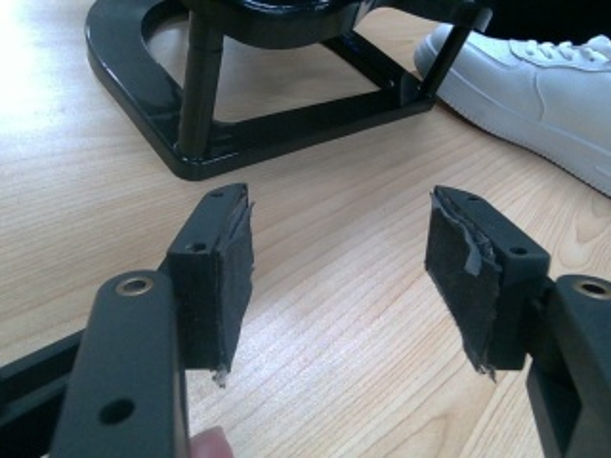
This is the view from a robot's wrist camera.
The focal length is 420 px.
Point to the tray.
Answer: Not in view.
